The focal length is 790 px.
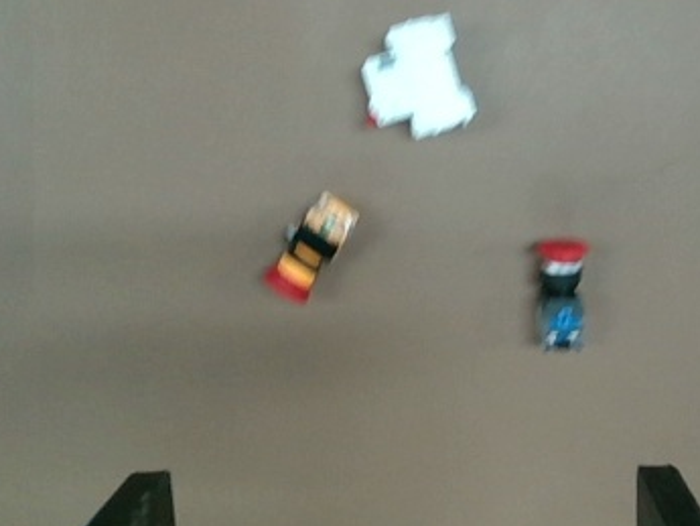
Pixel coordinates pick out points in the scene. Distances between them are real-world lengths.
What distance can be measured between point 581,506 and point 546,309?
17.5 cm

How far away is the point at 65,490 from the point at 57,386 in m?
0.083

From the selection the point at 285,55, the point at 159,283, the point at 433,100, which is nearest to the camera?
the point at 433,100

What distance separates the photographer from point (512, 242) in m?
0.592

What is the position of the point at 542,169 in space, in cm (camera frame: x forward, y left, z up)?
(58.0, -14.6, 7.1)

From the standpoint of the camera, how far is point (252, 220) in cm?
60.7

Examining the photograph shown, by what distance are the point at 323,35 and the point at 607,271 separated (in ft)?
0.919

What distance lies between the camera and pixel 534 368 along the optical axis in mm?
610

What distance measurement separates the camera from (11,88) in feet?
1.980

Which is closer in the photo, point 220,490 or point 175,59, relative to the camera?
point 175,59

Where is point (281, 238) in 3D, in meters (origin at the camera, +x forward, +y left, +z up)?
(0.607, 0.050, 0.019)

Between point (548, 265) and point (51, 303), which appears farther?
point (51, 303)

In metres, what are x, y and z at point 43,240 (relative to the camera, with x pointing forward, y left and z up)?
(0.623, 0.227, 0.018)

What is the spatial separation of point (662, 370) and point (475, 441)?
0.517ft

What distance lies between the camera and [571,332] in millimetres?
564

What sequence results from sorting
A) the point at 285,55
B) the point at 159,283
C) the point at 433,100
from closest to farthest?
the point at 433,100
the point at 285,55
the point at 159,283

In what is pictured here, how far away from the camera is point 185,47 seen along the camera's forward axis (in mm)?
587

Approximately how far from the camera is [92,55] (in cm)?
59.4

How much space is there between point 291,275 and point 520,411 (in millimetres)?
209

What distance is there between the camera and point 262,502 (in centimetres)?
64.8

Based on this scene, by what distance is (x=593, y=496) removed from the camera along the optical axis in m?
0.625

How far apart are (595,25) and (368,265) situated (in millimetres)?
249

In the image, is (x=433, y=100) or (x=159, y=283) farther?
(x=159, y=283)
